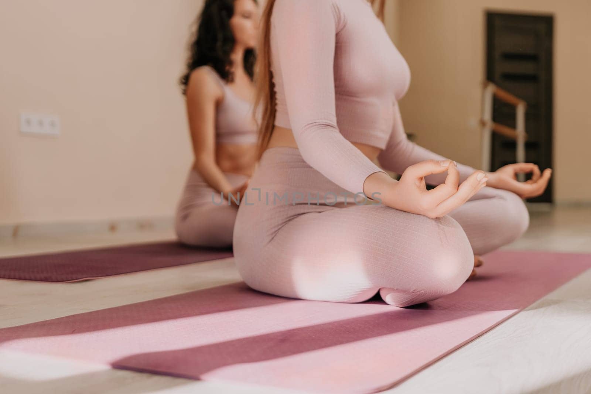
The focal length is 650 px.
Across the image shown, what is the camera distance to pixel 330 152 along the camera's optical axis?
111 cm

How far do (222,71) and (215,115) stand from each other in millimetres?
188

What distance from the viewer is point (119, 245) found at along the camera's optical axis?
2703 mm

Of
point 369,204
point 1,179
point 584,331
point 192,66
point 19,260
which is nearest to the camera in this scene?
point 584,331

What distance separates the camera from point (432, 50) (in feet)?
24.0

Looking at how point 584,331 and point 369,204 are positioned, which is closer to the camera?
point 584,331

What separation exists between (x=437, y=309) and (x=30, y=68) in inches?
116

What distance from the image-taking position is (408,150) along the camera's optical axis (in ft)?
5.17

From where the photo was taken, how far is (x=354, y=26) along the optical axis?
4.17ft

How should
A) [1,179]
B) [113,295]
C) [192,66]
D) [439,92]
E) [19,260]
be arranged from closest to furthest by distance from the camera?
[113,295]
[19,260]
[192,66]
[1,179]
[439,92]

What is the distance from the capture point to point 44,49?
351 centimetres

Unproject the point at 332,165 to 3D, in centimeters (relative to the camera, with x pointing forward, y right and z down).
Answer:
(110, 6, -5)

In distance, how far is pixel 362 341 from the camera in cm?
91

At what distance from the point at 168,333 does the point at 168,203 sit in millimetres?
3503

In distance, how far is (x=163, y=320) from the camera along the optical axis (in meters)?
1.08

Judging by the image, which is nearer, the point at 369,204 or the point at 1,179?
the point at 369,204

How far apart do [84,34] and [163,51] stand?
675 millimetres

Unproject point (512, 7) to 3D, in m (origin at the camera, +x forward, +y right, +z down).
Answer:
(8.18, 2.74, -2.39)

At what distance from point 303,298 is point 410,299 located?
8.8 inches

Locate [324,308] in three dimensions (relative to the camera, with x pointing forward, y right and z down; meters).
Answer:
(1.18, 0.05, 0.20)

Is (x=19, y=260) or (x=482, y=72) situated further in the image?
(x=482, y=72)

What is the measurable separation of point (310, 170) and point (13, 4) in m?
2.69

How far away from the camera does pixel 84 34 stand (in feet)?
12.3
